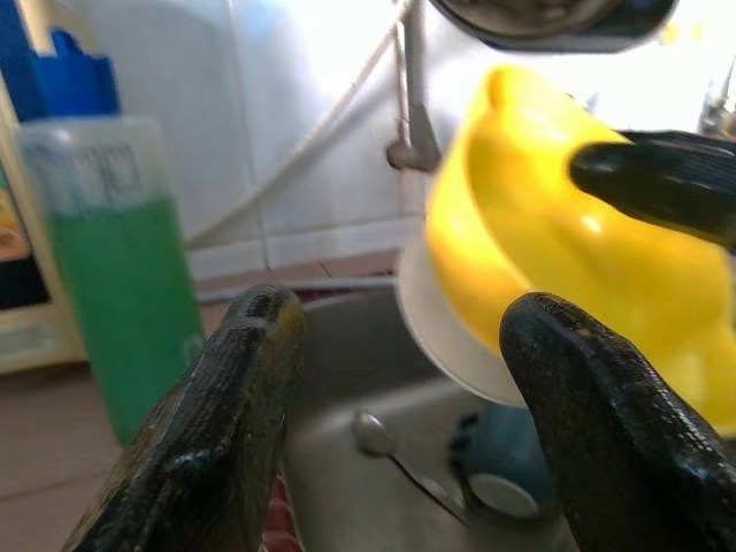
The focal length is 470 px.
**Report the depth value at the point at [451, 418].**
0.491 meters.

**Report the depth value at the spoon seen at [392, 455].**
0.459 meters.

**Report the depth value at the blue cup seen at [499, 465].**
0.377 meters.

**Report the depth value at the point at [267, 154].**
0.468 meters.

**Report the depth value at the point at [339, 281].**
0.455 meters.

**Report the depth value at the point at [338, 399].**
0.475 meters.

